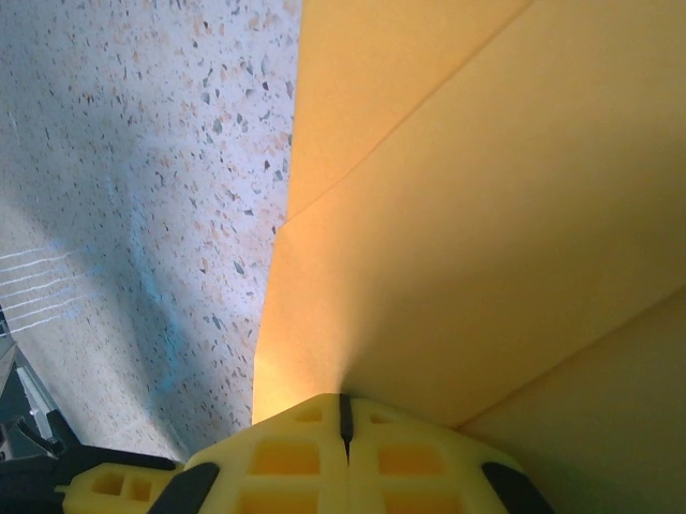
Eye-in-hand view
how far away is the layered paper @ <482, 214> from the camera in this shot
Reply in plain English. -> Measured from the camera, the layered paper @ <482, 214> is 60 mm away.
What's the distance to pixel <507, 392> from the camera position? Reply in plain English. -> The distance between the lens and pixel <507, 392> is 66 mm.
Now determine: pixel <117, 116> or pixel <195, 28>, which is farther from the camera? Reply in plain English. -> Comparing pixel <117, 116> with pixel <195, 28>, the object at greater depth is pixel <117, 116>.
Which has the larger depth value, pixel <129, 27> or pixel <494, 383>? Reply in plain English. -> Between pixel <494, 383> and pixel <129, 27>, the one that lies farther from the camera is pixel <129, 27>.
Pixel <274, 58> or pixel <107, 192>, farther from camera? Reply in plain English. -> Comparing pixel <274, 58> with pixel <107, 192>, the object at greater depth is pixel <107, 192>.
